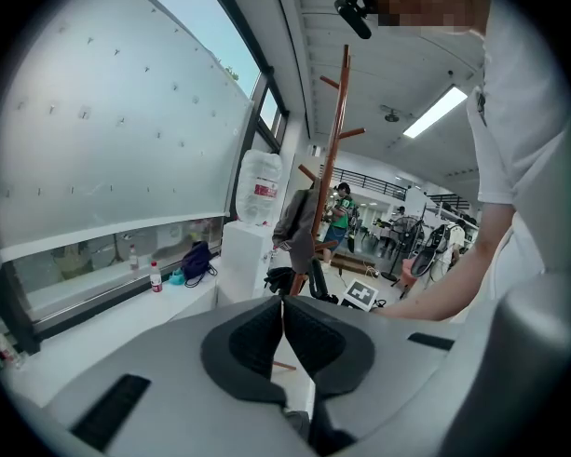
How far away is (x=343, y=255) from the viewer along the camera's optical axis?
3081 millimetres

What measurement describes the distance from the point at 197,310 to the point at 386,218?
17.200 feet

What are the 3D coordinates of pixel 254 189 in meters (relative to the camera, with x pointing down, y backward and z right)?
(-0.230, -0.794, -0.179)

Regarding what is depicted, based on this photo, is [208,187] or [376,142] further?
[376,142]

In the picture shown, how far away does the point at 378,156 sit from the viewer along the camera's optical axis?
306.1cm

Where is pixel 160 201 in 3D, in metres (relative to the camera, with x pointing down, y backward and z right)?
(-0.168, -0.689, -0.772)

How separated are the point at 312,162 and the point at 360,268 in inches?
93.71

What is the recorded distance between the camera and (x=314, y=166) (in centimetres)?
208.7

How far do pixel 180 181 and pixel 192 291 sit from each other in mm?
742

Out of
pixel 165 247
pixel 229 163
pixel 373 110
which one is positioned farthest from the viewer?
pixel 373 110

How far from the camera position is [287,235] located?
0.434 meters

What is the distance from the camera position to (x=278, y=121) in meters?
2.042

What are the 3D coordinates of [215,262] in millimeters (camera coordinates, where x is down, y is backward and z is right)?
(317, -1220, -656)

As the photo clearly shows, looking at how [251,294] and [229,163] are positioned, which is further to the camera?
[229,163]

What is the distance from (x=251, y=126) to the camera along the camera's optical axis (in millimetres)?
1241

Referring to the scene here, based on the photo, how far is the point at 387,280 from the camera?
9.010ft

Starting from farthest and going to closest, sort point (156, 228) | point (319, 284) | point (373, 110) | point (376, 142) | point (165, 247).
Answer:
point (376, 142)
point (373, 110)
point (165, 247)
point (156, 228)
point (319, 284)

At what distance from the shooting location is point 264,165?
30.38 inches

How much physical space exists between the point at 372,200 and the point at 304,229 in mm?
4869

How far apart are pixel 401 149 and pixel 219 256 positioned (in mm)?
3971

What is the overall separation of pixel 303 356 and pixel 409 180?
5.742m

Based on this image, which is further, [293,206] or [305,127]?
[305,127]

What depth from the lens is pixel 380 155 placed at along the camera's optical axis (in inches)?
119.36
